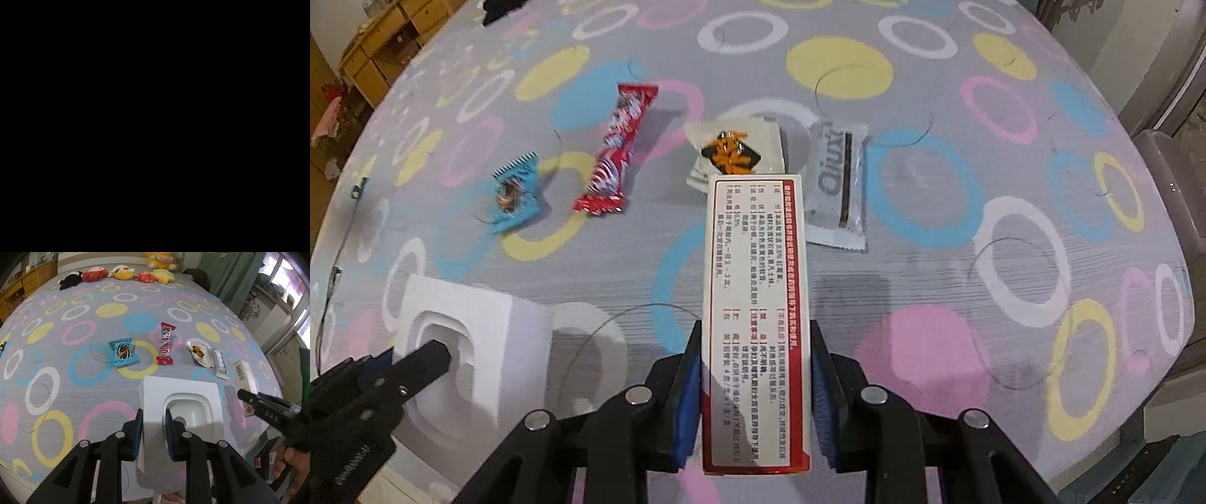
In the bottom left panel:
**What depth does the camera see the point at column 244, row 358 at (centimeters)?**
Around 37.2 cm.

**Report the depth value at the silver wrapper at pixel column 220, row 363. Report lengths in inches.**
Around 11.6 in.

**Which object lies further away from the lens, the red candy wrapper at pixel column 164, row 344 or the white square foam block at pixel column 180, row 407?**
The red candy wrapper.

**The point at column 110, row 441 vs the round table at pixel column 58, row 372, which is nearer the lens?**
The point at column 110, row 441.

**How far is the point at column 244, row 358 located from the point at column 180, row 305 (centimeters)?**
Around 35.7 cm.

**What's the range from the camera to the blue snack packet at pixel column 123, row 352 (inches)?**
Around 9.0 in.

